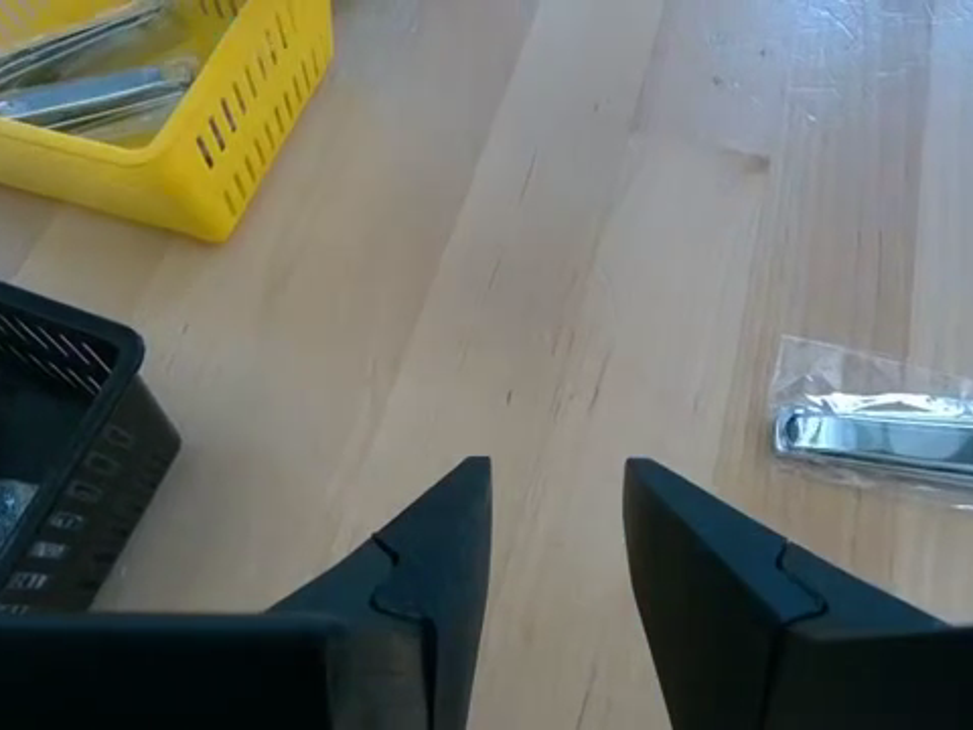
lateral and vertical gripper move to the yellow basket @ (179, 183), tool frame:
left 9.6 centimetres, up 4.3 centimetres
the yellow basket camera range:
17.8 centimetres
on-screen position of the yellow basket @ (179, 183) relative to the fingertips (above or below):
above
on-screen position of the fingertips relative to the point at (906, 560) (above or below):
above
